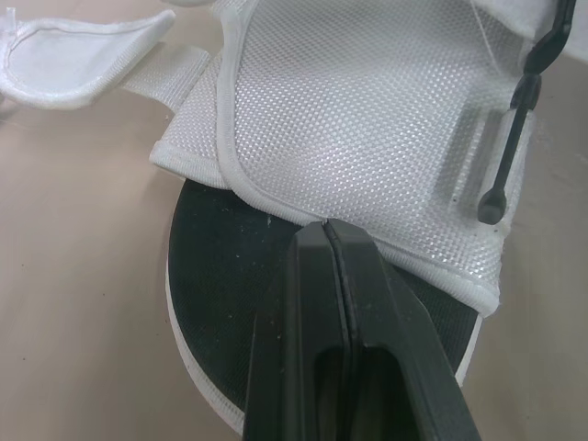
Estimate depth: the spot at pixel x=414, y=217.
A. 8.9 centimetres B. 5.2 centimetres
A

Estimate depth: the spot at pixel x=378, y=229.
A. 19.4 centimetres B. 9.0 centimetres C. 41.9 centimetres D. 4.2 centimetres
B

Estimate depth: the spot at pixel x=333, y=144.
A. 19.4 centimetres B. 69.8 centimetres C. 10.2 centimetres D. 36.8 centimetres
C

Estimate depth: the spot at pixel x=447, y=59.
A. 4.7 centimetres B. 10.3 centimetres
B

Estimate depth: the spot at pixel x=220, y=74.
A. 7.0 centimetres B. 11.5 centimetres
B

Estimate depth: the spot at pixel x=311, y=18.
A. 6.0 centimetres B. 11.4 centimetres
B

